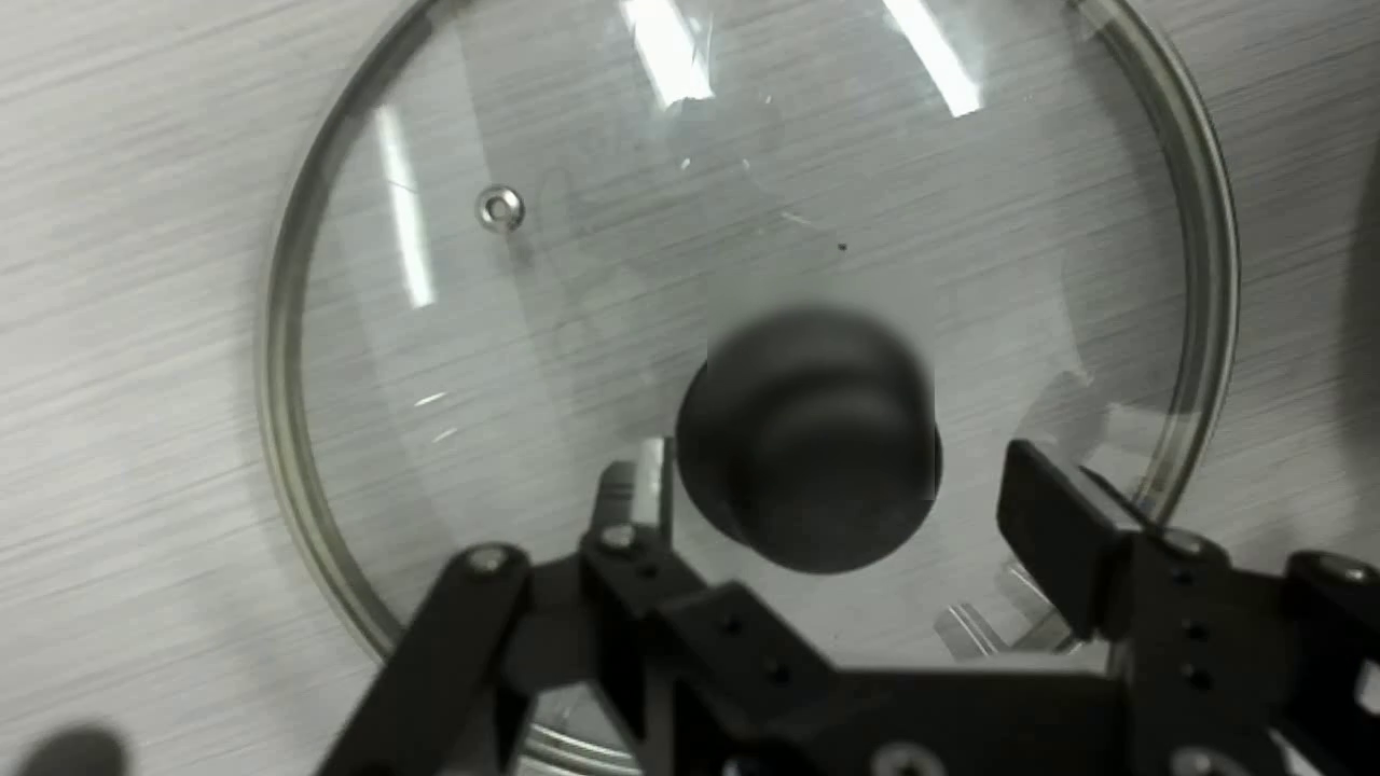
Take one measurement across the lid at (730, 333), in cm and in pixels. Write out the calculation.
True span ≈ 25.7 cm
Edge pixels: (262, 333), (1233, 333)
Span in the image = 1233 − 262 = 971 px
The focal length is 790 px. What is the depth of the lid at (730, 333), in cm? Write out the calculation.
Depth = focal length × true span ÷ span in the image = 790 × 25.7 ÷ 971 = 20.9 cm
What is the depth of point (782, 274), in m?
0.211
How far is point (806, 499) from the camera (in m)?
0.165
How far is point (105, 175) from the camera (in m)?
0.183
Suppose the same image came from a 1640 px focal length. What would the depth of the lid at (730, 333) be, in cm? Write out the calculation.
Depth = focal length × true span ÷ span in the image = 1640 × 25.7 ÷ 971 = 43.4 cm
